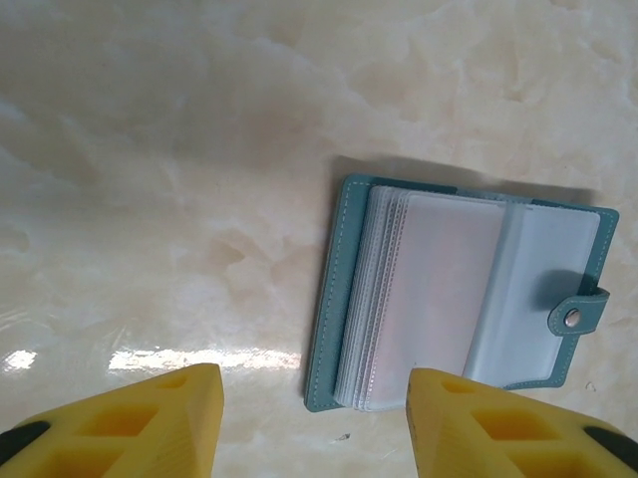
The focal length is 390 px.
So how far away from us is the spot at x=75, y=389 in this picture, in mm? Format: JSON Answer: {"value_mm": 139}
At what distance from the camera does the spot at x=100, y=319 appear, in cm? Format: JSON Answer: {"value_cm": 13.6}
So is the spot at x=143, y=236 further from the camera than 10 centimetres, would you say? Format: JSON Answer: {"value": true}
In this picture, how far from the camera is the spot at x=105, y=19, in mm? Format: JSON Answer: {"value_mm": 116}
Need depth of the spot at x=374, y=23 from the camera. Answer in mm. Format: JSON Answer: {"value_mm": 146}
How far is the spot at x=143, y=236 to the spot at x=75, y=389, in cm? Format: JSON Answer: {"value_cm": 6.1}
